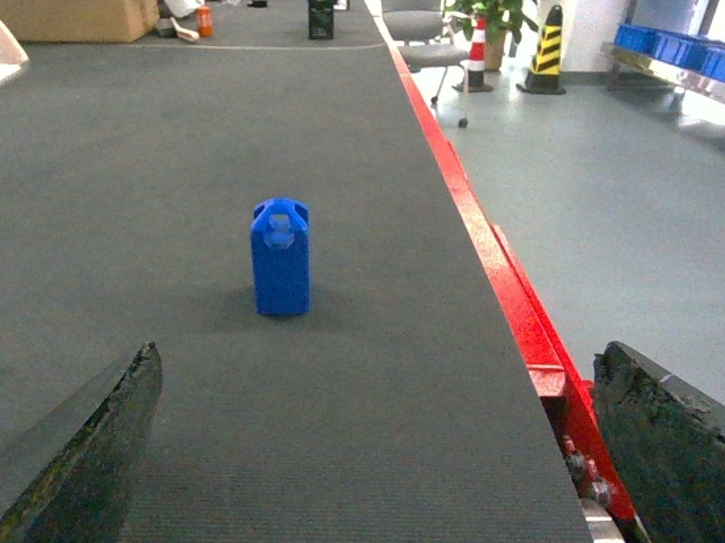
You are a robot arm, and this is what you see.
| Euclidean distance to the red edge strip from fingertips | 0.35 m. |
